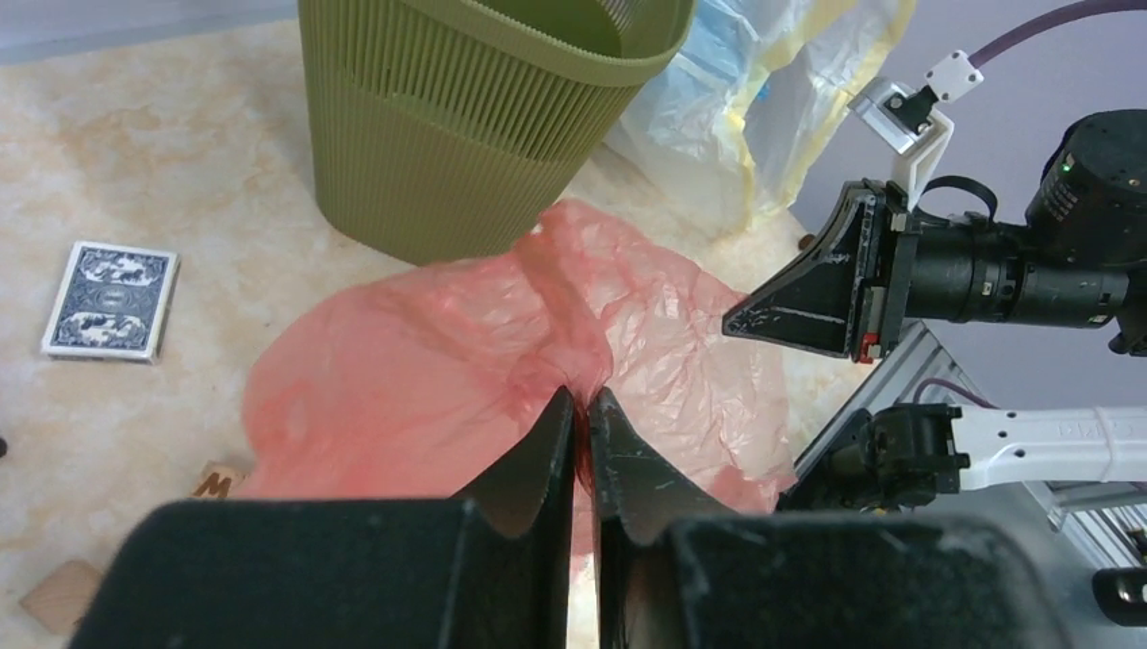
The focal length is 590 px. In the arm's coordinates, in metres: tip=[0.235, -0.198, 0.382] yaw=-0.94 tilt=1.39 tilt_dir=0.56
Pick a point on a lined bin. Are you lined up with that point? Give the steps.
Lined bin: pixel (471, 93)
Spot straight below the gripper: (404, 563)
Error right in the image: about -0.026 m, after correcting for the viewing angle (in raw pixels, the point is right of the landing spot)
Error up in the image: about 0.231 m
Image right, in the arm's axes = (cos(yaw), sin(yaw)) = (cos(-0.94), sin(-0.94)) = (0.590, -0.808)
Image up, in the arm's axes = (-sin(yaw), cos(yaw)) = (0.808, 0.590)
Move = error right * image right + error up * image up = -0.026 * (0.590, -0.808) + 0.231 * (0.808, 0.590) = (0.171, 0.157) m
New position = tip + move = (0.235, -0.198) + (0.171, 0.157) = (0.406, -0.041) m
Length of the move = sqrt(0.171^2 + 0.157^2) = 0.232 m
Lined up (within 0.02 m)? 0.232 >= 0.02, so no
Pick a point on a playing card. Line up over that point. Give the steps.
Playing card: pixel (106, 325)
Spot straight below the gripper: (404, 563)
Error right in the image: about -0.236 m
Error up in the image: about 0.145 m
Image right, in the arm's axes = (cos(yaw), sin(yaw)) = (cos(-0.94), sin(-0.94)) = (0.590, -0.808)
Image up, in the arm's axes = (-sin(yaw), cos(yaw)) = (0.808, 0.590)
Move = error right * image right + error up * image up = -0.236 * (0.590, -0.808) + 0.145 * (0.808, 0.590) = (-0.022, 0.276) m
New position = tip + move = (0.235, -0.198) + (-0.022, 0.276) = (0.213, 0.078) m
Length of the move = sqrt((-0.022)^2 + 0.276^2) = 0.277 m
Lined up before moving (within 0.02 m)? 0.277 >= 0.02, so no
